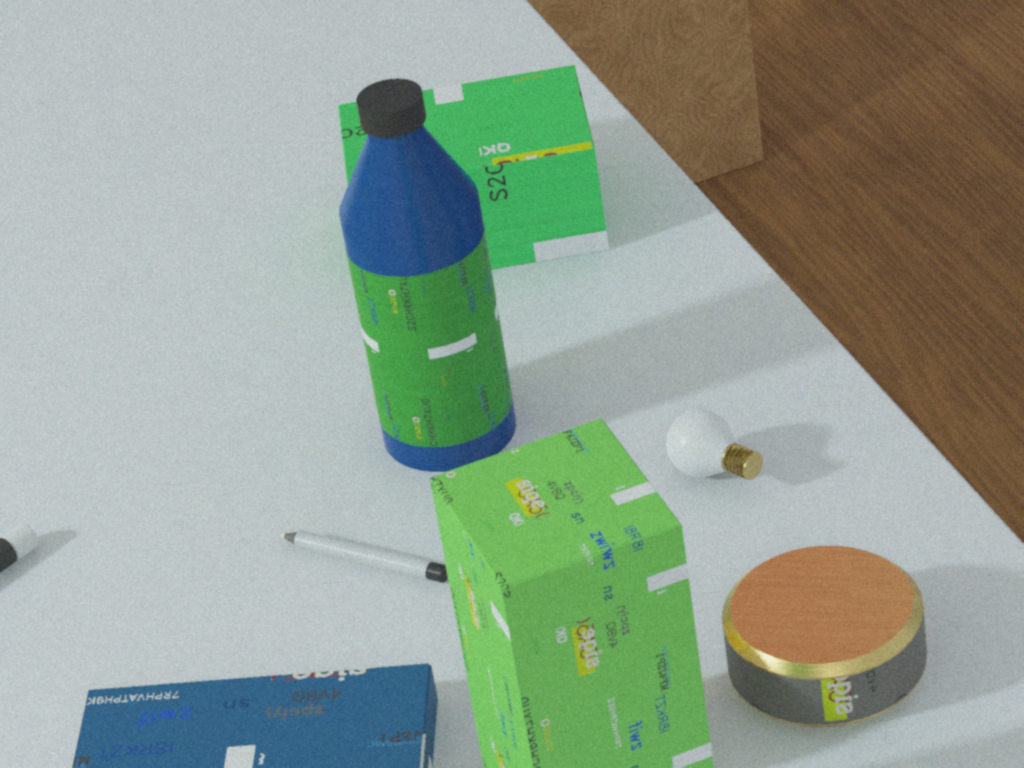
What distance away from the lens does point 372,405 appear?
5.132ft

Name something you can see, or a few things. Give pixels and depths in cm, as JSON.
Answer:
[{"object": "can", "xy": [825, 636], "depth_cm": 132.9}]

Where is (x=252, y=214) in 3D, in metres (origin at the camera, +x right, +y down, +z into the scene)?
(-0.140, -0.091, 1.721)

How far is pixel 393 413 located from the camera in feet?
4.932

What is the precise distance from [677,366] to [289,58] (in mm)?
405

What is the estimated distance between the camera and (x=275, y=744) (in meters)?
1.342

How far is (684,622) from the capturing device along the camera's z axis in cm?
115.2

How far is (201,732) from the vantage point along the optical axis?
1.354m

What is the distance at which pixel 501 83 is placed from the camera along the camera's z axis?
167.3 cm

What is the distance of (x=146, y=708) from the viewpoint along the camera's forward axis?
1.371m

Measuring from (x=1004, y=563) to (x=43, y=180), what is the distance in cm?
63.6

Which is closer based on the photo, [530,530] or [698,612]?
[530,530]

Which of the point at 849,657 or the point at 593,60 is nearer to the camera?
the point at 849,657

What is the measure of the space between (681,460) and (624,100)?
1319 mm

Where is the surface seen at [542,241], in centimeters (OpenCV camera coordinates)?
(1.6, -7.3, 163.9)

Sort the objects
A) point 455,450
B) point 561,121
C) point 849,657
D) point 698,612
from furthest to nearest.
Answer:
point 561,121
point 455,450
point 698,612
point 849,657

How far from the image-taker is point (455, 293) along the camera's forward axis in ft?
4.786

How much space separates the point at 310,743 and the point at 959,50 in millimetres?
1758
